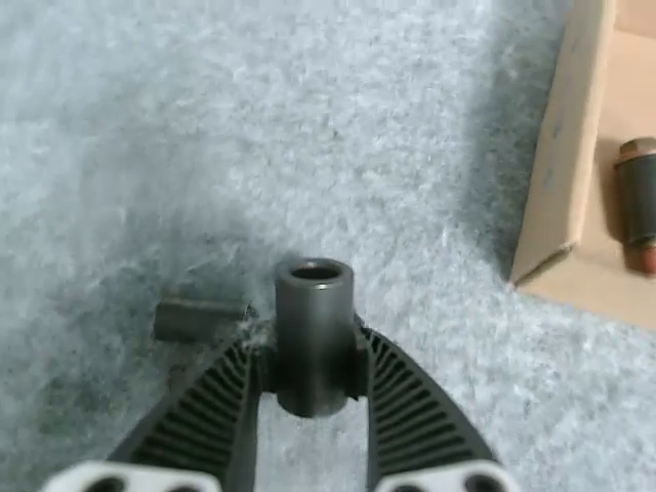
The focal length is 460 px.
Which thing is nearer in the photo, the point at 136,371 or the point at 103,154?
the point at 136,371

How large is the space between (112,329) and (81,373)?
19 mm

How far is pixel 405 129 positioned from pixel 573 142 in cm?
7.6

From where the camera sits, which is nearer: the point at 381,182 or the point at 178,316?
the point at 178,316

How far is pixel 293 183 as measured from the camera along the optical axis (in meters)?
0.205

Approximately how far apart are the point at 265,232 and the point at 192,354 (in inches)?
2.25

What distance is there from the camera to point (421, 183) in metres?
0.205

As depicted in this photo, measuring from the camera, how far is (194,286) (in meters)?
0.189

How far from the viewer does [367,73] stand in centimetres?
22.6

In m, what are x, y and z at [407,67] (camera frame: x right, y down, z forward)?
(0.033, -0.088, 0.227)

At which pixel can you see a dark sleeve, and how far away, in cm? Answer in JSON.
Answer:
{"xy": [313, 306], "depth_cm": 10.0}

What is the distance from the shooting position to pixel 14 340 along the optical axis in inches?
7.13

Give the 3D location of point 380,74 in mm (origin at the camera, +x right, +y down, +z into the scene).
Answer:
(19, -84, 226)

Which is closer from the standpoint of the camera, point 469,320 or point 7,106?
point 469,320

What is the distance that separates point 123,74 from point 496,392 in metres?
0.221

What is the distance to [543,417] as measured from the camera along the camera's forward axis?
0.172m

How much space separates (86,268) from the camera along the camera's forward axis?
0.192m

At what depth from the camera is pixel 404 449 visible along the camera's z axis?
8.2cm
